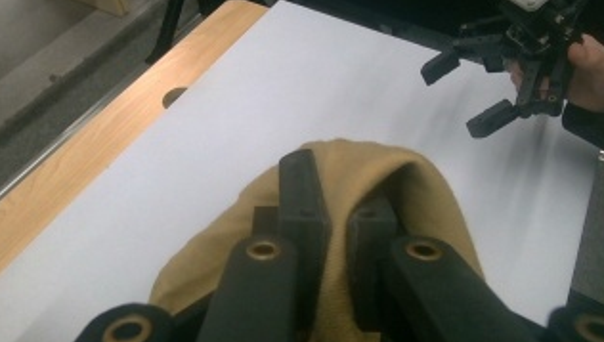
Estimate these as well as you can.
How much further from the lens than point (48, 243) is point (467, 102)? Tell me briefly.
The gap is 122 millimetres.
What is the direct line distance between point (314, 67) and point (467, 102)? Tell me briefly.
Close to 210 millimetres.
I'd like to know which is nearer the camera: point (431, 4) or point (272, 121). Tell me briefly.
Point (272, 121), I think.
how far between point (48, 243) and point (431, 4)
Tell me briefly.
That's roughly 1068 millimetres.
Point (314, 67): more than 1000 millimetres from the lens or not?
no
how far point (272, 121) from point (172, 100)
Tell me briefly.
approx 158 millimetres
